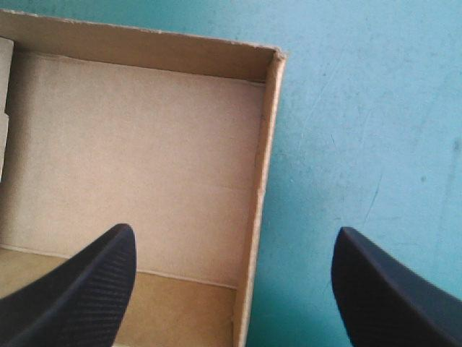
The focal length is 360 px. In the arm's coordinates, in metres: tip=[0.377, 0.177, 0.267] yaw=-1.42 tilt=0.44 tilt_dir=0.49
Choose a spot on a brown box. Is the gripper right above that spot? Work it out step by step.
Brown box: pixel (141, 128)
Where the gripper would land: (262, 207)
Offset right in the picture ≈ -0.104 m
Offset up in the picture ≈ 0.065 m
Picture right, in the arm's axes = (cos(yaw), sin(yaw)) = (cos(-1.42), sin(-1.42)) = (0.150, -0.989)
Picture up, in the arm's axes = (-sin(yaw), cos(yaw)) = (0.989, 0.150)
Move = offset right · picture right + offset up · picture up = -0.104 · (0.150, -0.989) + 0.065 · (0.989, 0.150) = (0.049, 0.113) m
Goal = tip + move = (0.377, 0.177) + (0.049, 0.113) = (0.426, 0.290) m
Distance to move = √(0.049² + 0.113²) = 0.123 m
Lined up (within 0.02 m)? 0.123 ≥ 0.02, so no
